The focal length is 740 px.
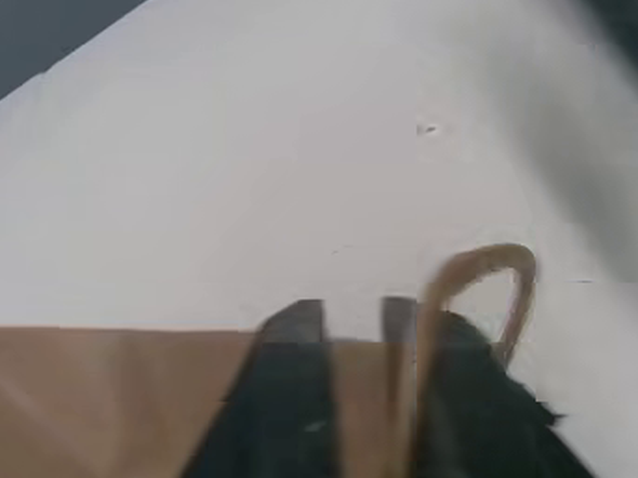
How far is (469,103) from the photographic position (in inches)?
10.89

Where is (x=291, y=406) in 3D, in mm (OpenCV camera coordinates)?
(-3, 16, 71)

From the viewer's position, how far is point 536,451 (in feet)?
0.225

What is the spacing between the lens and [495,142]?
254 mm

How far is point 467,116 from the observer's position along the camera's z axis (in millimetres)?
272

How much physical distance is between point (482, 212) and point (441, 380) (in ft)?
0.545

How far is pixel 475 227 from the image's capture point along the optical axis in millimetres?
231

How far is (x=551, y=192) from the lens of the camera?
22.5 cm

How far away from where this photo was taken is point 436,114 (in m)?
0.282

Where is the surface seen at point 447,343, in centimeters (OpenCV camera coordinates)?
(1.4, 1.1, 7.8)

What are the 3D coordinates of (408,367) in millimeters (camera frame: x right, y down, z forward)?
(9, 13, 76)

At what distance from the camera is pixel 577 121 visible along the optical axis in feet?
0.784

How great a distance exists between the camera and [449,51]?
0.305 metres
